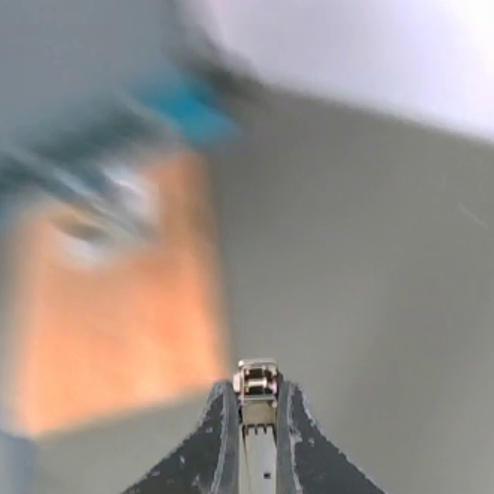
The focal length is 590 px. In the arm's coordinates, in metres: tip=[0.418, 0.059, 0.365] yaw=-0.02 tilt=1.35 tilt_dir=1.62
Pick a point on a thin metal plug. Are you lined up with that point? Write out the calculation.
Thin metal plug: at (259, 403)
Spot straight below the gripper: (263, 395)
Gap right in the image ≈ 0.002 m
Gap up in the image ≈ -0.005 m
Image right, in the arm's axes = (cos(yaw), sin(yaw)) = (cos(-0.02), sin(-0.02)) = (1.000, -0.020)
Image up, in the arm's axes = (-sin(yaw), cos(yaw)) = (0.020, 1.000)
Move = gap right · image right + gap up · image up = 0.002 · (1.000, -0.020) + (-0.005) · (0.020, 1.000) = (0.002, -0.005) m
New position = tip + move = (0.418, 0.059) + (0.002, -0.005) = (0.420, 0.054) m
Distance to move = √(0.002² + (-0.005)²) = 0.005 m
Lined up (within 0.02 m)? 0.005 < 0.02, so yes
